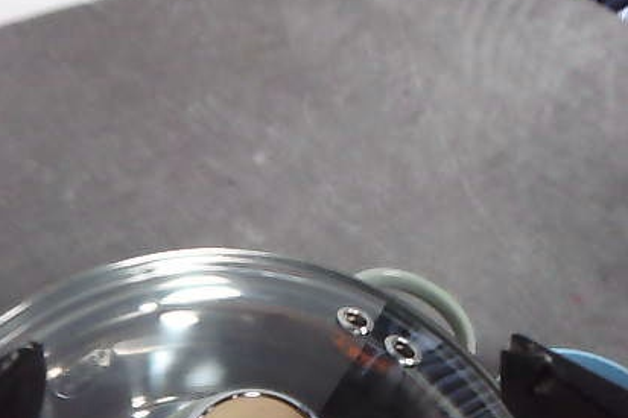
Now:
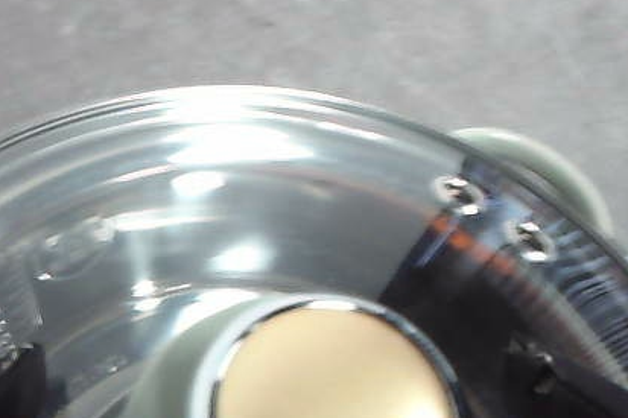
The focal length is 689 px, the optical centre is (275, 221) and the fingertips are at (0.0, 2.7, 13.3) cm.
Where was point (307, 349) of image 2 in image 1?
out of view
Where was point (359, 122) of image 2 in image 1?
[290, 270]
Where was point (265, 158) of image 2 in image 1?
[224, 299]
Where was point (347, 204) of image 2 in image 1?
[282, 330]
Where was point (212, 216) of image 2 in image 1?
[185, 343]
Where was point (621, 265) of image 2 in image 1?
[469, 360]
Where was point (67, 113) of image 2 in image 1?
[82, 275]
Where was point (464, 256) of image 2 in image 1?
[360, 364]
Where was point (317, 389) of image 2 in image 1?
out of view
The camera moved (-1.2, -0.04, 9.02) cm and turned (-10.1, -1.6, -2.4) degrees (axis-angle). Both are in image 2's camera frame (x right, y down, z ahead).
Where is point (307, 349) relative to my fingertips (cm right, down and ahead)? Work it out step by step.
In image 1: out of view, so can't triangulate
Depth ≈ 11.8 cm
Right of the camera = (x - centre x) × depth / focal length = (307 - 275) × 11.8 / 689 = 0.5 cm
Down from the camera = (y - centre y) × depth / focal length = (349 - 221) × 11.8 / 689 = 2.2 cm
Offset = (right, down, depth) - fingertips = (0.5, 2.2, 11.8) - (0.0, 2.7, 13.3) = (0.5, -0.5, -1.5) cm
Between the fingers? yes
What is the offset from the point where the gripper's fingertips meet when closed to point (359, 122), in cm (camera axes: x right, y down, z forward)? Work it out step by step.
In image 1: (290, 270)
Lens distortion: small
Corrected for the turn = (290, 270) rotated by (10.1, 1.6, 2.4) degrees = (310, 149)
Shift in x = 310 - 359 = -49 px
Pixels from centre = 310 - 275 = 35 px
Depth = (focal length × move right - pixels from centre × move ahead) / shift = (689 × (-1.2) - 35 × 9.02) / (-49) = (-826.8 - 315.7) / (-49) = -1142.5 / (-49) = 23.3 cm
Right of the camera = (x - centre x) × depth / focal length = (359 - 275) × 23.3 / 689 = 2.8 cm
Down from the camera = (y - centre y) × depth / focal length = (122 - 221) × 23.3 / 689 = -3.3 cm
Offset = (right, down, depth) - fingertips = (2.8, -3.3, 23.3) - (0.0, 2.7, 13.3) = (2.8, -6.0, 10.0) cm
Between the fingers? no
